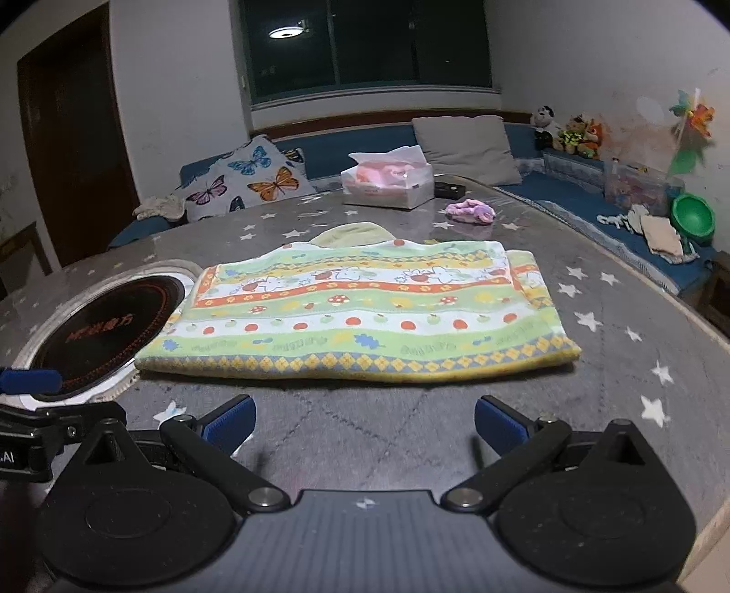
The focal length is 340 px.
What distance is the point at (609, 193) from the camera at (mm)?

1342 mm

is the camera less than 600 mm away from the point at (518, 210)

yep

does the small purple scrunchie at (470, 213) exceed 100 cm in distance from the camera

nope

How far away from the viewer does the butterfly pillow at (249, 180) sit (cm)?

145.9 cm

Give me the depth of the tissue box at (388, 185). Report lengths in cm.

45.9 cm

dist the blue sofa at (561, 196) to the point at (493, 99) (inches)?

57.9 in

